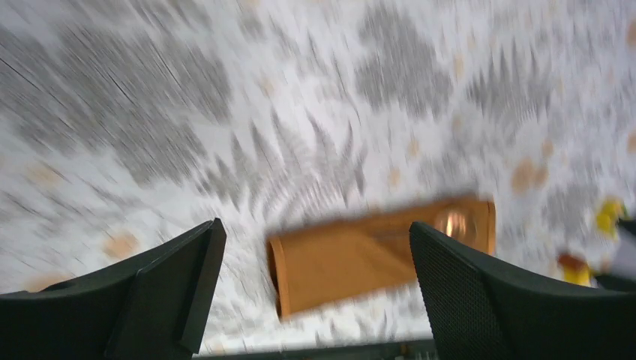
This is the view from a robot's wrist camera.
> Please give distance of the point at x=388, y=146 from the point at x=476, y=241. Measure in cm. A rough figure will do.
About 16 cm.
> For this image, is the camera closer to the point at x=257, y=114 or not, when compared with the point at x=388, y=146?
Yes.
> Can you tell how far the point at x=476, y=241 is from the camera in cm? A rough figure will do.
About 37 cm.
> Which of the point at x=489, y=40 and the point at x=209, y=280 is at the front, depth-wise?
The point at x=209, y=280.
